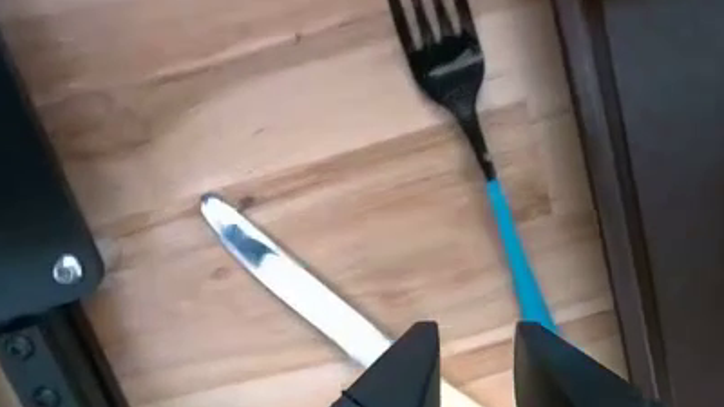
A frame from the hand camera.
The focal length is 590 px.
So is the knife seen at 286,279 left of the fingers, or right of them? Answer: left
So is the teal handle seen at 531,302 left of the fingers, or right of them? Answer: right
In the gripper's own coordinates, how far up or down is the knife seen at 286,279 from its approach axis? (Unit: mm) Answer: down: 29 millimeters
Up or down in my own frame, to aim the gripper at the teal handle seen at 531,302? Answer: down
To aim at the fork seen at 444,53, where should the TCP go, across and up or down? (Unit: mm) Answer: left: 6 millimeters and up: 51 millimeters
